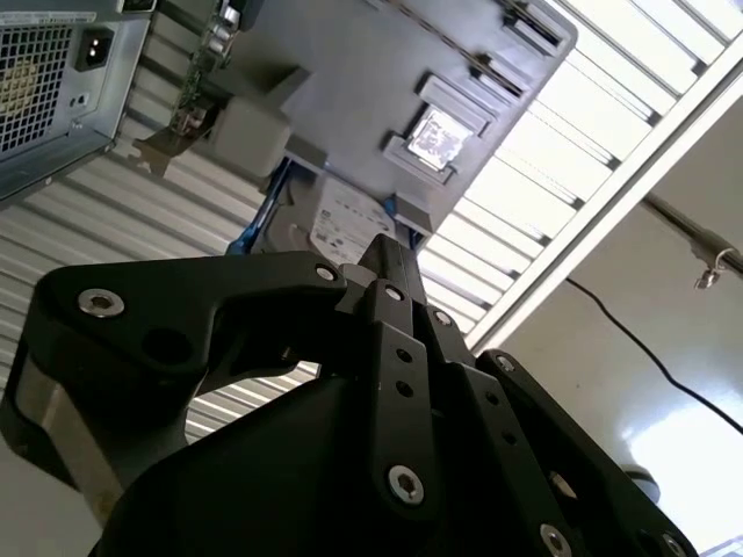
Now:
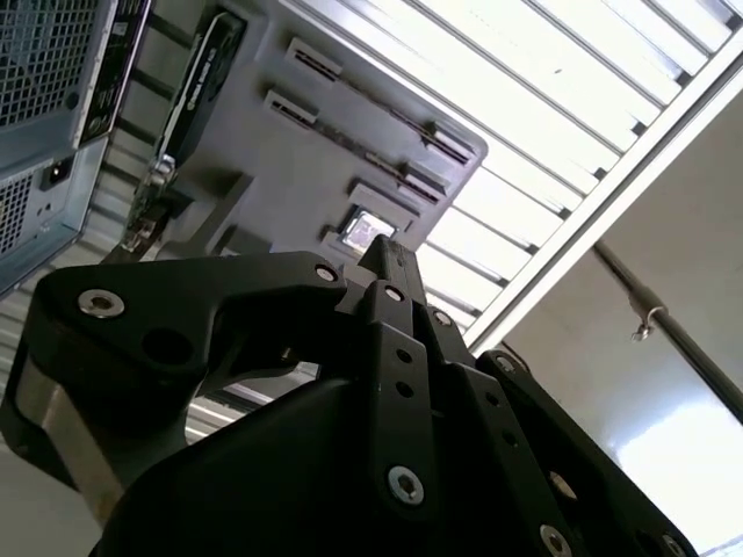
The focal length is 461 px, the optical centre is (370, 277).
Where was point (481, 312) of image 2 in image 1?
[550, 240]
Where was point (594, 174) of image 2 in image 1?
[693, 69]
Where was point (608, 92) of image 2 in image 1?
out of view
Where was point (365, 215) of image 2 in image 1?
[435, 115]
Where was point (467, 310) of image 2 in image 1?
[534, 238]
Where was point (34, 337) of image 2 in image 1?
on the gripper
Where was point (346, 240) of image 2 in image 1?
[412, 146]
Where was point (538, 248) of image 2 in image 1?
[619, 163]
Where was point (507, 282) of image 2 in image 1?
[582, 204]
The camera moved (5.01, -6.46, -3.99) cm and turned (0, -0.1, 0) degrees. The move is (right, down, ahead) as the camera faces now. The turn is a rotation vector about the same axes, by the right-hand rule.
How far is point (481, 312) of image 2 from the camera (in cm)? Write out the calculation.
Same point in image 1: (550, 240)
Lens distortion: small
Without the rotation = (550, 240) rotated by (0, 0.1, 0) degrees = (551, 240)
Shift in y = 240 − 312 = -72 px
Pixels from centre = 240 − 277 = -37 px
Depth = (focal length × move down − pixels from centre × move ahead) ÷ shift = (461 × (-6.46) − (-37) × (-3.99)) ÷ (-72) = (-2978.06 − 147.63) ÷ (-72) = -3125.69 ÷ (-72) = 43.4 cm
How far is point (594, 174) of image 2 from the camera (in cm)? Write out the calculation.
Same point in image 1: (693, 69)
Lens distortion: small
Without the rotation = (693, 69) rotated by (0, 0.1, 0) degrees = (694, 69)
Shift in y = 69 − 174 = -105 px
Pixels from centre = 69 − 277 = -208 px
Depth = (focal length × move down − pixels from centre × move ahead) ÷ shift = (461 × (-6.46) − (-208) × (-3.99)) ÷ (-105) = (-2978.06 − 829.92) ÷ (-105) = -3807.98 ÷ (-105) = 36.3 cm
